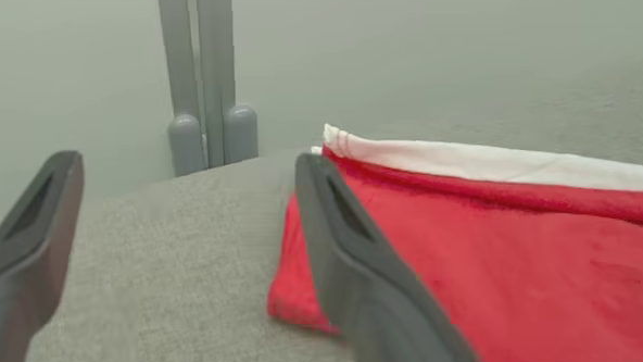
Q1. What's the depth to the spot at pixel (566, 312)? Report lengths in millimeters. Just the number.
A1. 218

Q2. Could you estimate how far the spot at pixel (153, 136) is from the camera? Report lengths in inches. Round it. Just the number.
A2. 24

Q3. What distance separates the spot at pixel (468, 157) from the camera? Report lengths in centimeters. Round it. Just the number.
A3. 30

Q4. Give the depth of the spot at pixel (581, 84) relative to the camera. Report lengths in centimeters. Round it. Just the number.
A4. 44

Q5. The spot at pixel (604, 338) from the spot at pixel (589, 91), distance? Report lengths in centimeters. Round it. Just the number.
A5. 26

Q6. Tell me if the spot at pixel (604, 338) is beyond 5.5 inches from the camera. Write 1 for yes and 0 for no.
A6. 1

